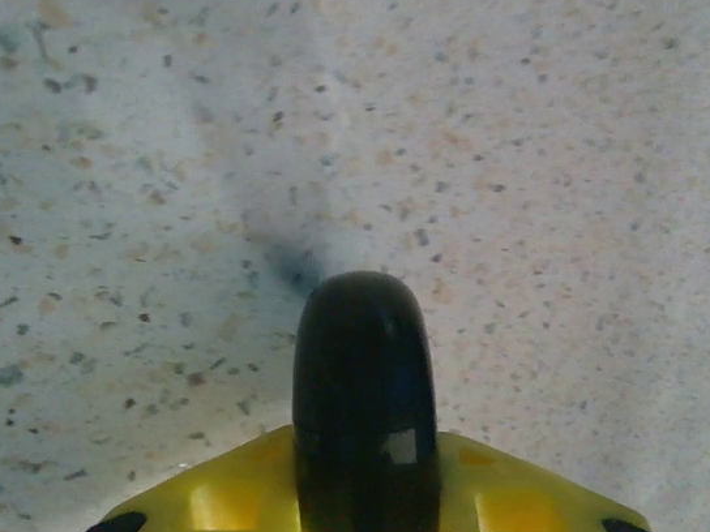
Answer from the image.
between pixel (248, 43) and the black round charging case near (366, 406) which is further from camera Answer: pixel (248, 43)
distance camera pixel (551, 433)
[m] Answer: 0.177
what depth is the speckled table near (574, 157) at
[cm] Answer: 14.9
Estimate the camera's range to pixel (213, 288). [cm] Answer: 9.3
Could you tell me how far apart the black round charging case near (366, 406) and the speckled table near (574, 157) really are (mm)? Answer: 118
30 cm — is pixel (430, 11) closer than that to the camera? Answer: Yes.
